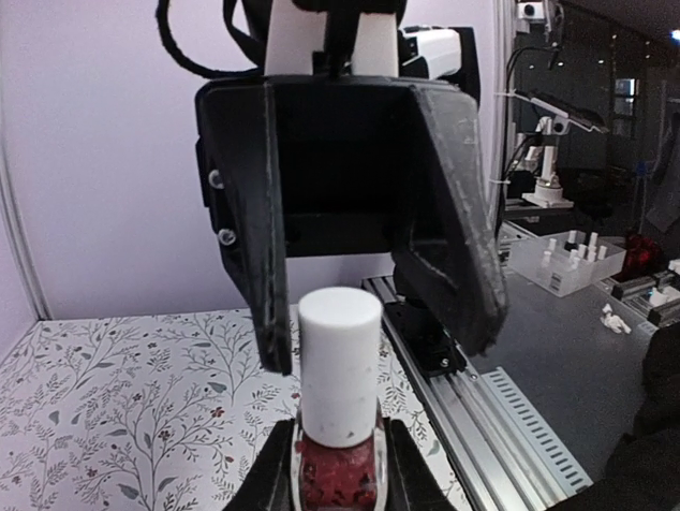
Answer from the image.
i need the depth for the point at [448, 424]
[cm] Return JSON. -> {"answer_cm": 39.3}
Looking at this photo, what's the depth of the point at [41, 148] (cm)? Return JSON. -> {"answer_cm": 52.8}
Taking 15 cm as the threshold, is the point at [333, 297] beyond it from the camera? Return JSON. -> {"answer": false}
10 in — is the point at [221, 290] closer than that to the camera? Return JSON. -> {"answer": false}
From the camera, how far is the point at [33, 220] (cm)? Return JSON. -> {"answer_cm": 57.2}
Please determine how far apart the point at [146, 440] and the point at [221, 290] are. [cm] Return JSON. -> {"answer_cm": 37.2}
